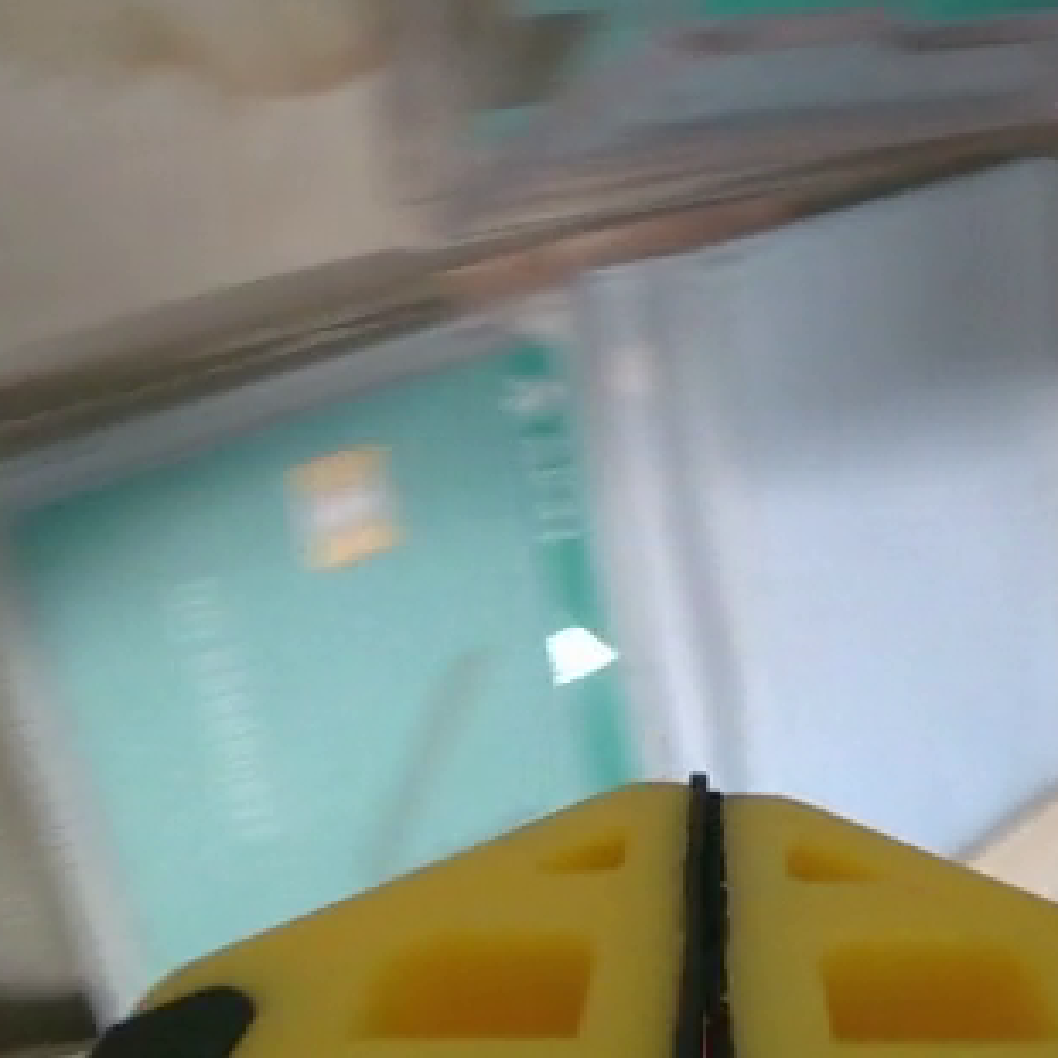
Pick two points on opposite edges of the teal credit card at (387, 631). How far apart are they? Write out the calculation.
Physical size ≈ 5.6 cm
Endpoints: (29, 747), (591, 566)
Apparent size = sqrt((591 - 29)^2 + (747 - 566)^2) = 590 px
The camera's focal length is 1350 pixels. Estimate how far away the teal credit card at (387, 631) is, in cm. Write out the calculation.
Depth = focal length * physical size / apparent size = 1350 * 5.6 / 590 = 12.8 cm
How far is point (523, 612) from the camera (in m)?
0.141
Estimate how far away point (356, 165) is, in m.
0.131
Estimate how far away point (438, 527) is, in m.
0.134
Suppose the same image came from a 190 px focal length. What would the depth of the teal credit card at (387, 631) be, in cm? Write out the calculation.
Depth = focal length * physical size / apparent size = 190 * 5.6 / 590 = 1.8 cm
